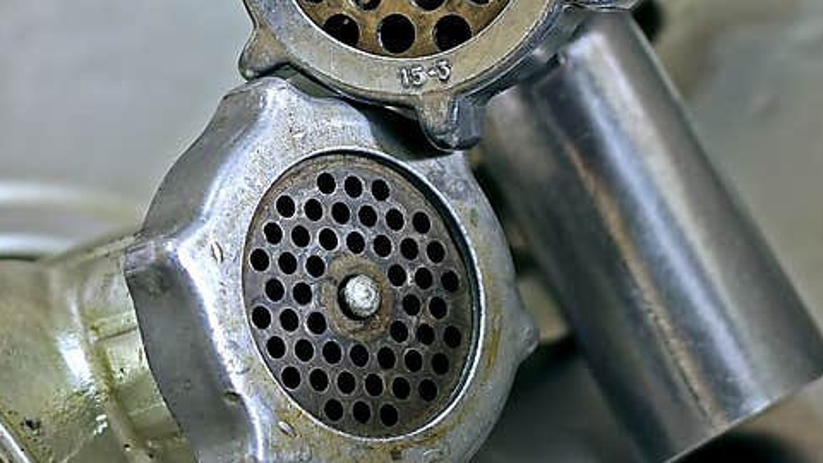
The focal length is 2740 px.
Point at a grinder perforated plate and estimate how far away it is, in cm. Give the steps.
Location: (379, 333)
Edge pixels: (314, 158), (407, 432)
Apparent size = √((407 − 314)² + (432 − 158)²) = 289 px
Real size ≈ 4.9 cm
Depth = focal length × real size / apparent size = 2740 × 4.9 / 289 = 46.5 cm
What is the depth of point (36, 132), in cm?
63.4
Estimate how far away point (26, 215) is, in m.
0.617
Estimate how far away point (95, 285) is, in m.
0.499
